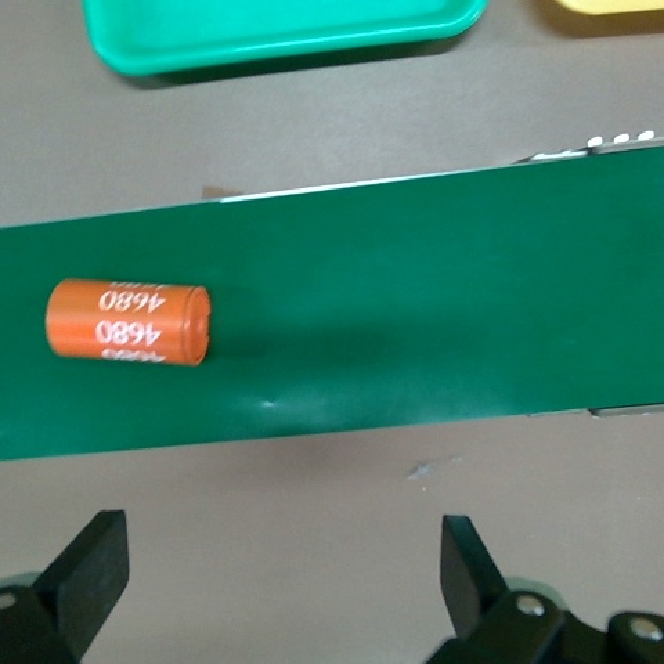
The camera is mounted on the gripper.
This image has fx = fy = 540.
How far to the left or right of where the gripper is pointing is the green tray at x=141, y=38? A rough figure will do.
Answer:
Maybe 11 cm left.
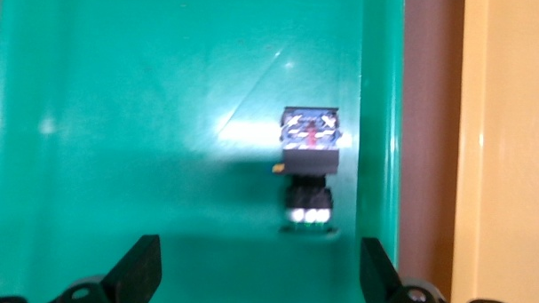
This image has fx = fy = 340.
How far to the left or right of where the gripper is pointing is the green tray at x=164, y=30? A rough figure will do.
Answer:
Maybe 7 cm left.
